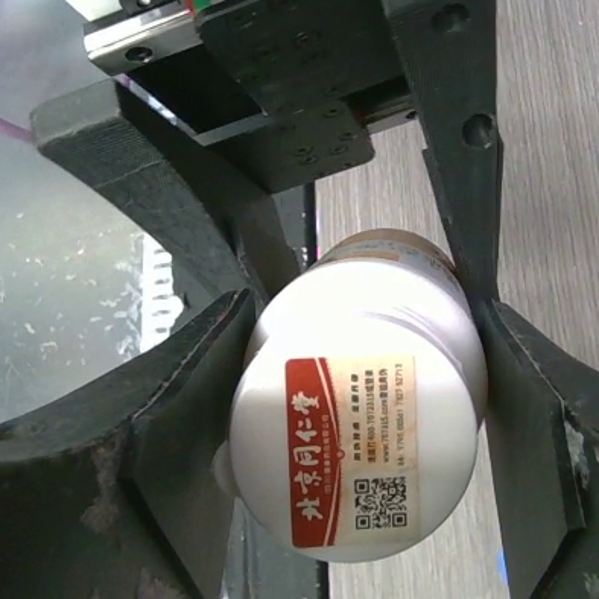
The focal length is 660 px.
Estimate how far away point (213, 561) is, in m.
0.112
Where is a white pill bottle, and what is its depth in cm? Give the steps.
Pixel: (358, 408)
Endpoints: (244, 372), (480, 418)
Apparent size = √((480 − 244)² + (418 − 372)²) = 240 px
Actual size ≈ 4.0 cm
Depth = focal length × actual size ÷ apparent size = 660 × 4.0 ÷ 240 = 11.0 cm
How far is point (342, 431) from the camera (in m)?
0.108
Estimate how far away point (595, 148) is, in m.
0.375
